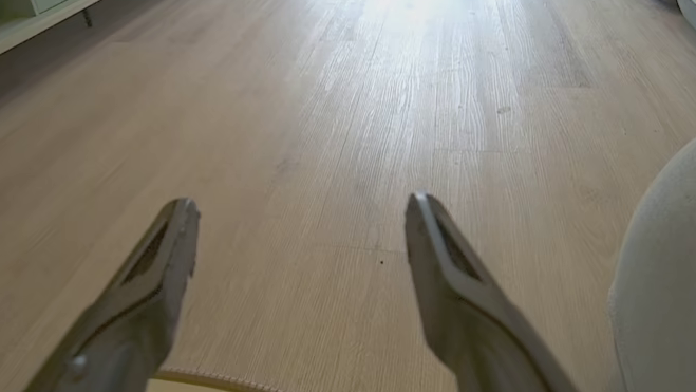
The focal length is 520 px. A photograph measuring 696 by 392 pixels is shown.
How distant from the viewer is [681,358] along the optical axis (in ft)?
1.353

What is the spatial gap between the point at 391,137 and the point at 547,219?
1.152ft

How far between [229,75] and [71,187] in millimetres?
551

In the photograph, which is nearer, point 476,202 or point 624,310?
point 624,310

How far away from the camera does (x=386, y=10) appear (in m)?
1.733

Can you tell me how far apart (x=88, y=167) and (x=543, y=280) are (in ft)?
2.898

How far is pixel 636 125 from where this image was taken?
3.517 ft

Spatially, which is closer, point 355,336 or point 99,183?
point 355,336

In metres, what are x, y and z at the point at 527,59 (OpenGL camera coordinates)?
(0.455, 0.349, -1.346)

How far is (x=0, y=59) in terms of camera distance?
162.0cm

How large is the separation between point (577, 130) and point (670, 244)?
2.197 ft

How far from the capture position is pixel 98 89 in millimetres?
1382

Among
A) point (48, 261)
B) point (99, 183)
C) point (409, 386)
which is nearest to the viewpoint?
point (409, 386)

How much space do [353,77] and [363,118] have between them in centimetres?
22.2

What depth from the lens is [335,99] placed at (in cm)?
124.1

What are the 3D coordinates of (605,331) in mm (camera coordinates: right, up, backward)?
(315, -163, -702)

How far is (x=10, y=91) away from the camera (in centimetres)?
141.1

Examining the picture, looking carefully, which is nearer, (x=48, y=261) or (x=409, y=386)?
(x=409, y=386)

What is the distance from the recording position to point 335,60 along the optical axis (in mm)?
1419

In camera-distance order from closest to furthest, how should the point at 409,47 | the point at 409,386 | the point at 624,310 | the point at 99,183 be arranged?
1. the point at 624,310
2. the point at 409,386
3. the point at 99,183
4. the point at 409,47

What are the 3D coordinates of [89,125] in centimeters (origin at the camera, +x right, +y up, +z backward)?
(-63.1, 16.9, -120.8)

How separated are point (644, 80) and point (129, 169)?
115.1 centimetres

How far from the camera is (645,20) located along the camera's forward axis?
149.4 cm
